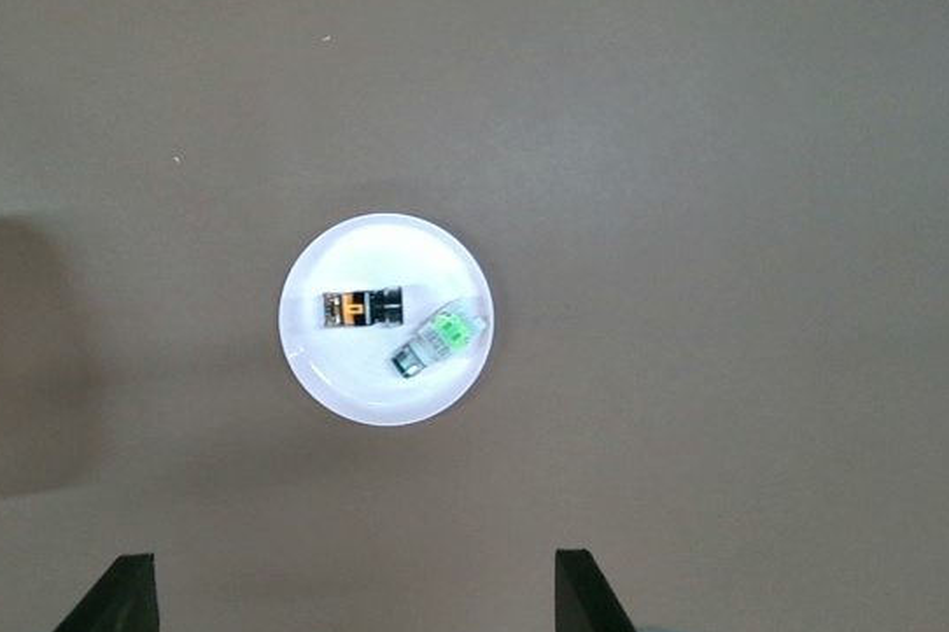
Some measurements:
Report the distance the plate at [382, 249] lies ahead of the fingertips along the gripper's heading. 0.434 metres.
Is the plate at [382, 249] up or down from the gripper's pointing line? Up.
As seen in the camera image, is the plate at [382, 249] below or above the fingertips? Above.
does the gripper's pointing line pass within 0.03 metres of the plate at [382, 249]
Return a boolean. False
